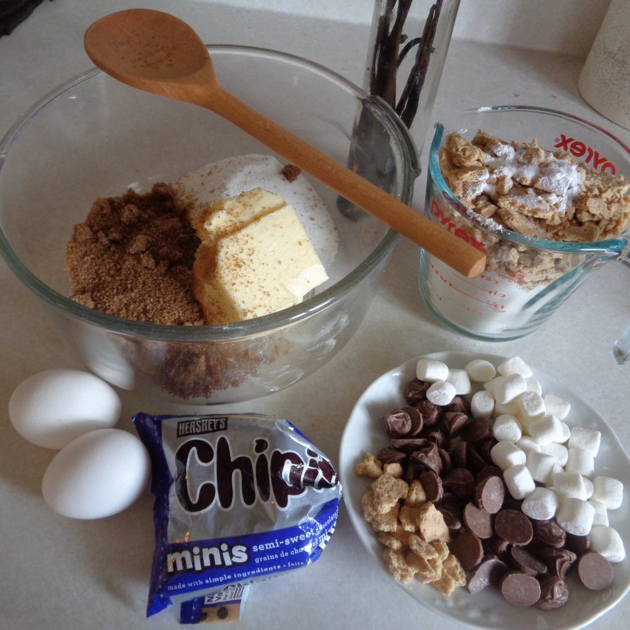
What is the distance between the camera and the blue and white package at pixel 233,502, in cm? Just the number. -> 45.4
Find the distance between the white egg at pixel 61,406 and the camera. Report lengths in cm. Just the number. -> 47.0
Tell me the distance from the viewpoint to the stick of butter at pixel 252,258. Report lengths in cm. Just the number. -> 50.9
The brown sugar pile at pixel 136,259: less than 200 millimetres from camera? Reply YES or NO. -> NO
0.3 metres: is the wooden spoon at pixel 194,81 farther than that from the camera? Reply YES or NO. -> YES
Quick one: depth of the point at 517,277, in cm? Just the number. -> 48.9
